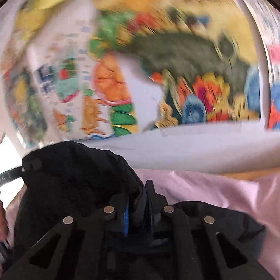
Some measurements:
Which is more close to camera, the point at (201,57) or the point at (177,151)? the point at (201,57)
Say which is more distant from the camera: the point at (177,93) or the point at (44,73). the point at (44,73)
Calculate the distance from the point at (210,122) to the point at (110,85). 209 mm
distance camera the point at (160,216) 67 mm
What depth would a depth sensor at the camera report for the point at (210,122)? 226 mm
